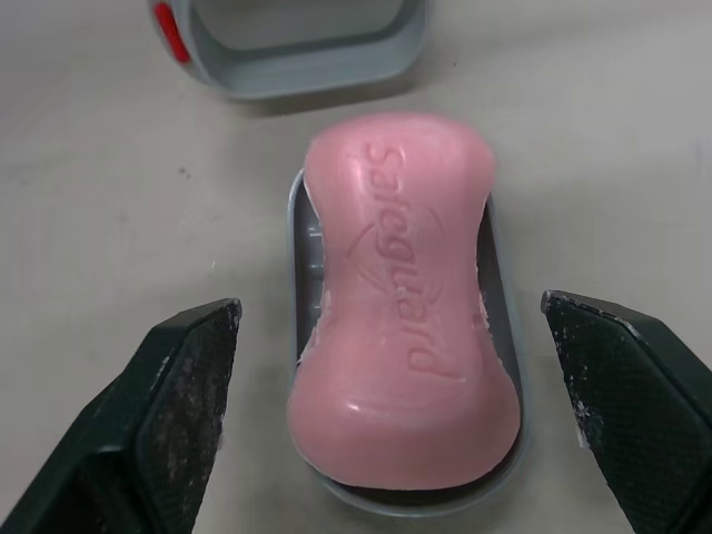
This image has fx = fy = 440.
Operator: Which object has the greater depth, the pink soap bar @ (401, 335) or the spot at pixel (263, 87)?
Robot: the spot at pixel (263, 87)
Operator: Now find how far the grey inner tray @ (503, 335) is from the pink soap bar @ (401, 335).
Robot: 1.4 inches
Operator: Taking the grey inner tray @ (503, 335) as the reference, how far behind it is the spot at pixel (377, 96) in depth?
Robot: 1.4 inches
Operator: What is the distance between the camera and the spot at pixel (409, 216)?
Robot: 3.9 inches
Operator: Distance, the spot at pixel (409, 216) to the spot at pixel (553, 131)?
Robot: 2.9 inches
Operator: So how far away from us is the spot at pixel (644, 352) in this picture?
Robot: 2.6 inches
